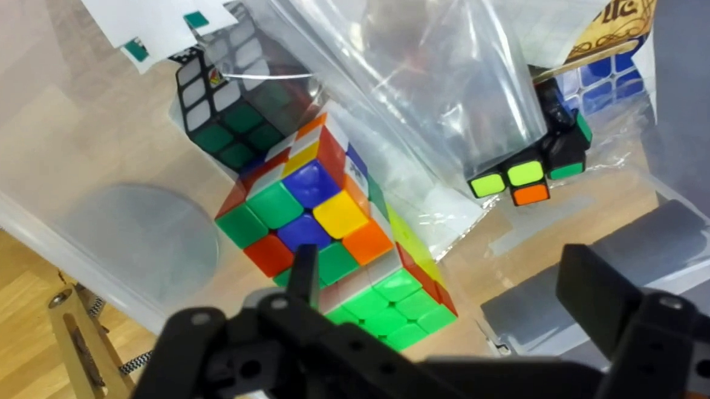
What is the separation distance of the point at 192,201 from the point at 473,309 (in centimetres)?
29.6

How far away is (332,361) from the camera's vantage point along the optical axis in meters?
0.09

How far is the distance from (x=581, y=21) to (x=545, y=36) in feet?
0.05

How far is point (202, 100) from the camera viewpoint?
0.22 m

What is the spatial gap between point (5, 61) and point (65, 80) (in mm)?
42

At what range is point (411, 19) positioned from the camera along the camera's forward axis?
0.20 m

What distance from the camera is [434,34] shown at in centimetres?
19.4

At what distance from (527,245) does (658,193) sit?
0.07m

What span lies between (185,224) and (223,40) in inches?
11.13

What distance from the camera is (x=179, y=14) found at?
0.602 ft

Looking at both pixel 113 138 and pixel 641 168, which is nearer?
pixel 641 168

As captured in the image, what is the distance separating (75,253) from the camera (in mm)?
122

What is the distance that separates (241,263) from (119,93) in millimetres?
204

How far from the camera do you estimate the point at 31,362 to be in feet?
1.65

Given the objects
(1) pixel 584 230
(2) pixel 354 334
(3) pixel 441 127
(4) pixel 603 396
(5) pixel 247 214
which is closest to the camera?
(4) pixel 603 396

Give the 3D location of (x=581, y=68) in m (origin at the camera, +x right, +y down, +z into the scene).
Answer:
(0.124, -0.072, 0.243)

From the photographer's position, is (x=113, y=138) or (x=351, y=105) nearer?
(x=351, y=105)

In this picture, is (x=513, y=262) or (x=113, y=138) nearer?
(x=513, y=262)

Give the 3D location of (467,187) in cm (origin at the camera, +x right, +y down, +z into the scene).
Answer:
(6.0, -0.7, 23.8)

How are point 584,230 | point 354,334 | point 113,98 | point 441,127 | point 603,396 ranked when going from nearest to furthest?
point 603,396
point 354,334
point 441,127
point 584,230
point 113,98

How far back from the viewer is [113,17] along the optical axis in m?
0.18

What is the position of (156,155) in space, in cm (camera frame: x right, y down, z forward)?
(-18.1, -4.0, 40.8)

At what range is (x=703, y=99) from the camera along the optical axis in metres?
0.26
